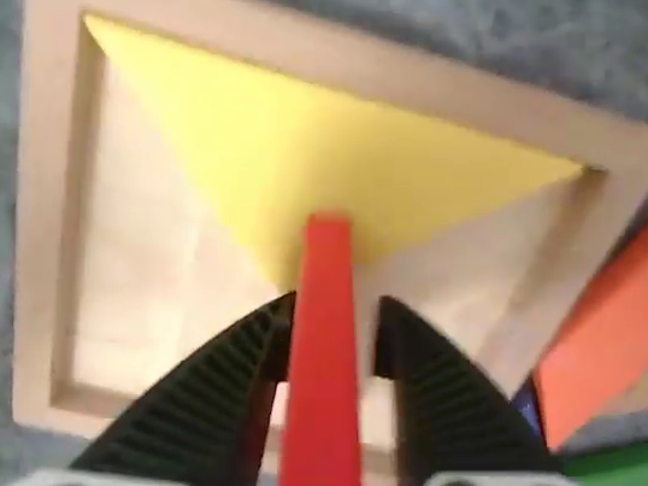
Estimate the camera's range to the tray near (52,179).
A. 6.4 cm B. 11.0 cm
B
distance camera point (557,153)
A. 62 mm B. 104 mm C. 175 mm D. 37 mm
B
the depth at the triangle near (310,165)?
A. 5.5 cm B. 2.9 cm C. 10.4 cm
C
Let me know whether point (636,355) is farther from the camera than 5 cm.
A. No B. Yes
B
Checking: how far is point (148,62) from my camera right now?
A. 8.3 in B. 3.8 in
B
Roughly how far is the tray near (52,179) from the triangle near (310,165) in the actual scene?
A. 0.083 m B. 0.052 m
B
